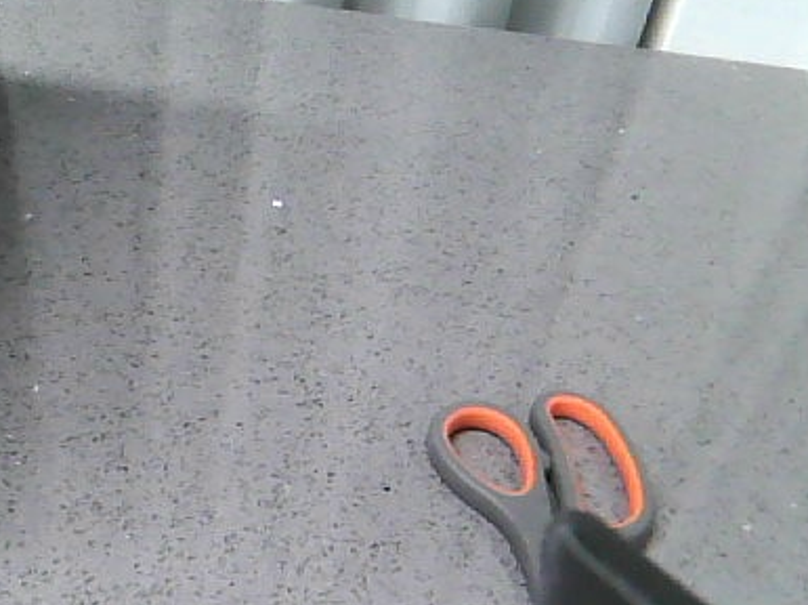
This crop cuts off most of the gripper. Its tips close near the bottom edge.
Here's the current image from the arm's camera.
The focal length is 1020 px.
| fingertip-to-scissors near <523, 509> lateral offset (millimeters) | right by 90 |
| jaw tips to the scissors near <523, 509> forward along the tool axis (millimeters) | 204 |
